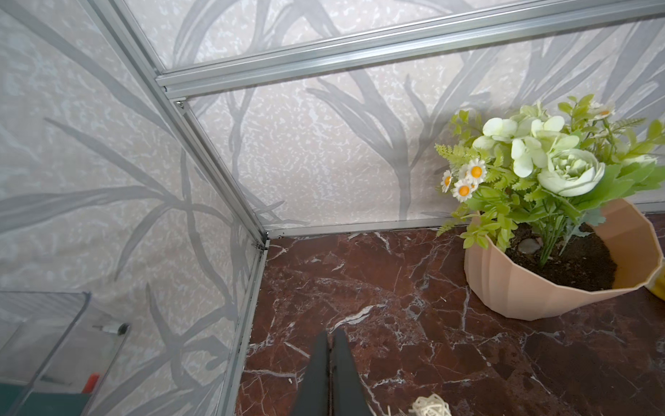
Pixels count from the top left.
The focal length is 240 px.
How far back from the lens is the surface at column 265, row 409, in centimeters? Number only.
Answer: 41.9
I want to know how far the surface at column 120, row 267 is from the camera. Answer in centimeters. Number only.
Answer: 31.3
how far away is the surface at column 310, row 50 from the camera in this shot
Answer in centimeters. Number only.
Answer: 32.8
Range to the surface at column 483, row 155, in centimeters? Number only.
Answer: 27.2
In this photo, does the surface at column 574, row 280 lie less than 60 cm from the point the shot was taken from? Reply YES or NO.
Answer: YES
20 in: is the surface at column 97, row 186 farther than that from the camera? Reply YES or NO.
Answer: NO
